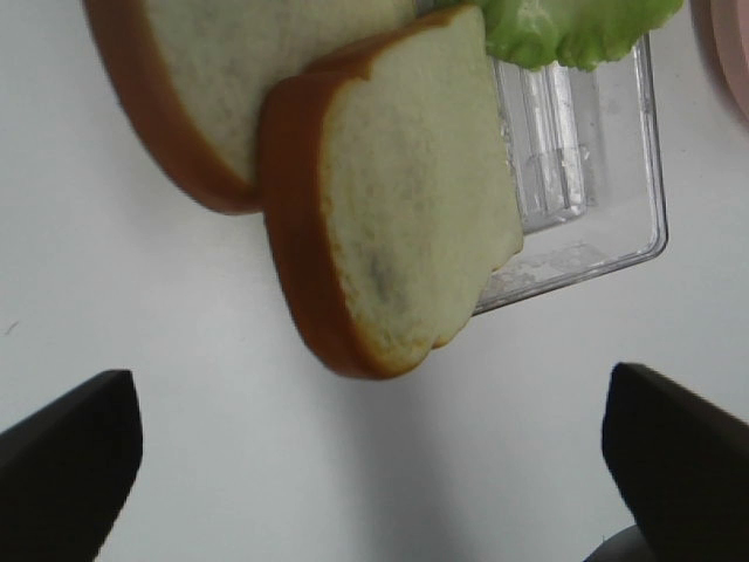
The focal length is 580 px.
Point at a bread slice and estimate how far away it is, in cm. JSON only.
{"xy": [386, 178], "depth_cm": 16.4}
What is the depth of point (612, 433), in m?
0.12
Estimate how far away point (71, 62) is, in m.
0.23
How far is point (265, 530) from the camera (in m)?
0.29
